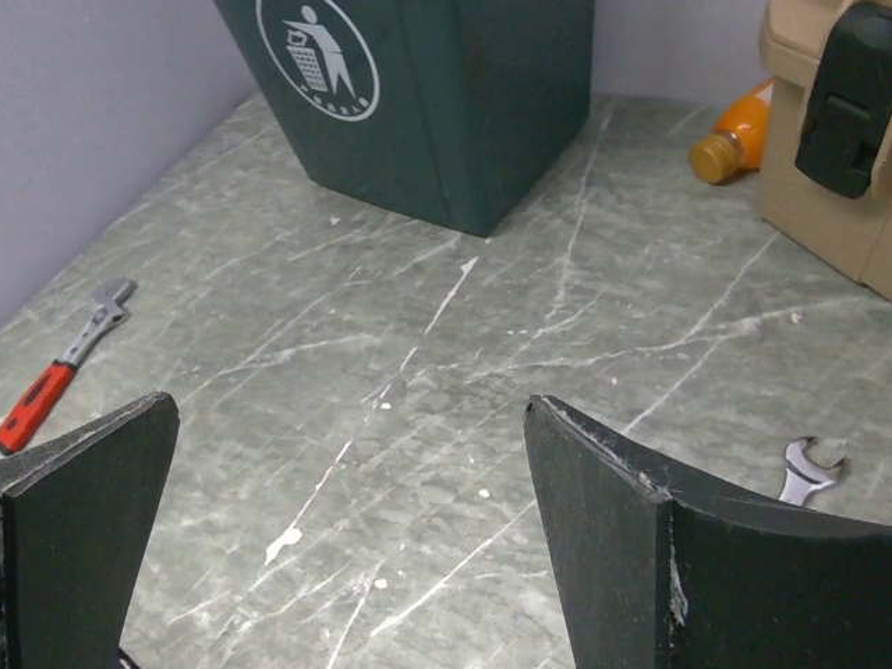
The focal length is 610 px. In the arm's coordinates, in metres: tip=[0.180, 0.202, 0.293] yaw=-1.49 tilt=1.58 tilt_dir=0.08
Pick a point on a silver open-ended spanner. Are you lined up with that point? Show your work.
Silver open-ended spanner: at (811, 477)
Going straight down, the gripper lands at: (507, 665)
Error right in the picture ≈ 0.200 m
Error up in the picture ≈ 0.092 m
Picture right, in the arm's axes = (cos(yaw), sin(yaw)) = (cos(-1.49), sin(-1.49)) = (0.081, -0.997)
Picture up, in the arm's axes = (-sin(yaw), cos(yaw)) = (0.997, 0.081)
Move = error right × picture right + error up × picture up = 0.200 × (0.081, -0.997) + 0.092 × (0.997, 0.081) = (0.108, -0.192) m
New position = tip + move = (0.180, 0.202) + (0.108, -0.192) = (0.288, 0.010) m
Length of the move = √(0.108² + (-0.192)²) = 0.220 m
Lined up (within 0.02 m)? 0.220 ≥ 0.02, so no
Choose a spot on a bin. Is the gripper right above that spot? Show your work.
Bin: at (425, 91)
Going straight down, the gripper lands at: (507, 665)
Error right in the picture ≈ 0.010 m (measured in the arm's xy plane; from this camera angle, the point appears left of the landing spot)
Error up in the picture ≈ 0.359 m
Picture right, in the arm's axes = (cos(yaw), sin(yaw)) = (cos(-1.49), sin(-1.49)) = (0.081, -0.997)
Picture up, in the arm's axes = (-sin(yaw), cos(yaw)) = (0.997, 0.081)
Move = error right × picture right + error up × picture up = 0.010 × (0.081, -0.997) + 0.359 × (0.997, 0.081) = (0.359, 0.019) m
New position = tip + move = (0.180, 0.202) + (0.359, 0.019) = (0.539, 0.221) m
Length of the move = √(0.359² + 0.019²) = 0.360 m
Lined up (within 0.02 m)? 0.360 ≥ 0.02, so no
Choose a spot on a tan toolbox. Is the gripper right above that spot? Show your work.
Tan toolbox: at (856, 170)
Going straight down, the gripper lands at: (507, 665)
Error right in the picture ≈ 0.260 m
Error up in the picture ≈ 0.232 m
Picture right, in the arm's axes = (cos(yaw), sin(yaw)) = (cos(-1.49), sin(-1.49)) = (0.081, -0.997)
Picture up, in the arm's axes = (-sin(yaw), cos(yaw)) = (0.997, 0.081)
Move = error right × picture right + error up × picture up = 0.260 × (0.081, -0.997) + 0.232 × (0.997, 0.081) = (0.252, -0.240) m
New position = tip + move = (0.180, 0.202) + (0.252, -0.240) = (0.432, -0.038) m
Length of the move = √(0.252² + (-0.240)²) = 0.348 m
Lined up (within 0.02 m)? 0.348 ≥ 0.02, so no
